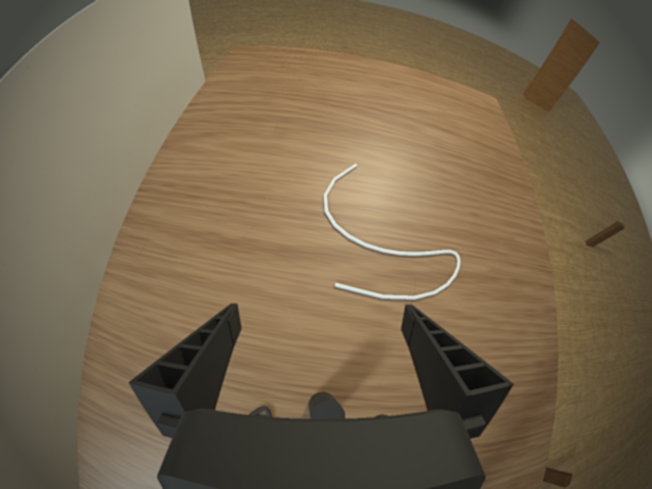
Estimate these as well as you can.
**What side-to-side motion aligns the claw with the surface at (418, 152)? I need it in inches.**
right: 6.7

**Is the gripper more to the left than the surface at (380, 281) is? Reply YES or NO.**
YES

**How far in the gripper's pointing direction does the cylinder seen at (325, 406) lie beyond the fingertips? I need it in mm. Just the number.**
32

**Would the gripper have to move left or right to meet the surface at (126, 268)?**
left

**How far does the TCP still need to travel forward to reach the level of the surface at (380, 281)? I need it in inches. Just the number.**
7.1

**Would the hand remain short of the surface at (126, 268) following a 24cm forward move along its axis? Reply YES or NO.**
NO

